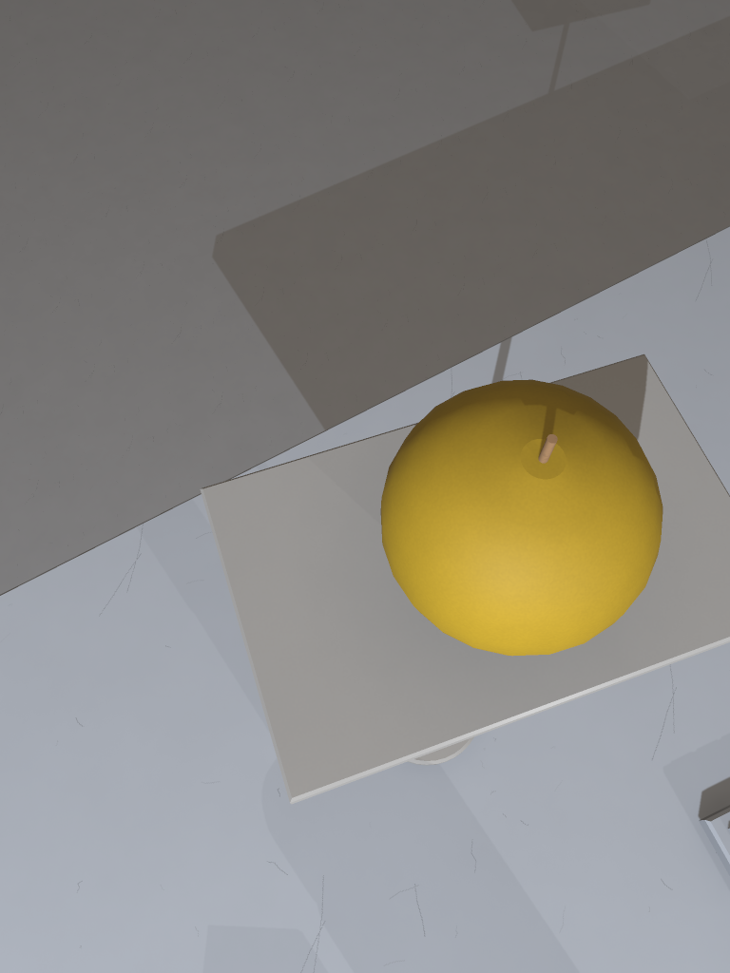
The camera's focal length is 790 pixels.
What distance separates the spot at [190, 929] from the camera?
Around 47.4cm
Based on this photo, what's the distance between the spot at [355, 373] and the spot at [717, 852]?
Around 113.2cm
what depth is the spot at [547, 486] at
Around 19.2cm
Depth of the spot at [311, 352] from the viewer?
Around 152.5cm
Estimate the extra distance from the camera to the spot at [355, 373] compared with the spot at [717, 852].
Around 101.4cm
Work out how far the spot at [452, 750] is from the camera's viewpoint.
Around 51.2cm
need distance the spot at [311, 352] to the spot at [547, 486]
Around 136.6cm
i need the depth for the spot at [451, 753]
Around 51.1cm
